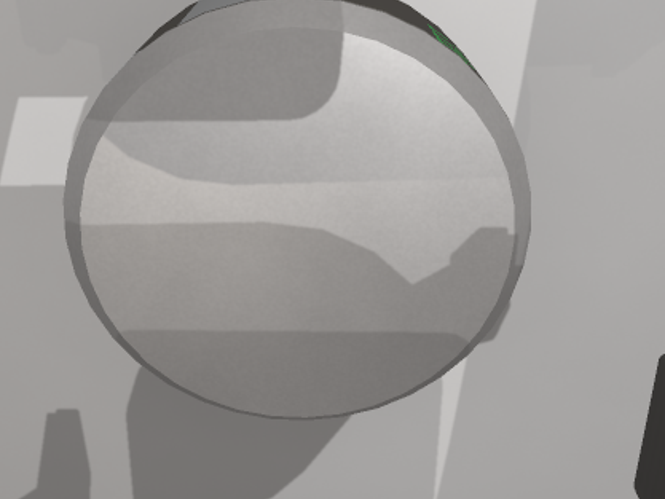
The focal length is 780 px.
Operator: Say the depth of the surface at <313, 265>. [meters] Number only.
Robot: 0.141
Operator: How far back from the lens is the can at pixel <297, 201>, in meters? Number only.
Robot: 0.135
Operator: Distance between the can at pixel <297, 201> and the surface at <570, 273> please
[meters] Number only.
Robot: 0.080
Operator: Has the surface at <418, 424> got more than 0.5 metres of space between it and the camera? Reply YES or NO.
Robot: NO.
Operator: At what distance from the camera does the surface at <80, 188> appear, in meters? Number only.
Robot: 0.134
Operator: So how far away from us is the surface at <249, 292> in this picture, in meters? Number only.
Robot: 0.143
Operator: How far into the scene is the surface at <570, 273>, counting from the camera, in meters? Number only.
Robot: 0.183
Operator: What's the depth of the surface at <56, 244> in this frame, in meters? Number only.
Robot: 0.177
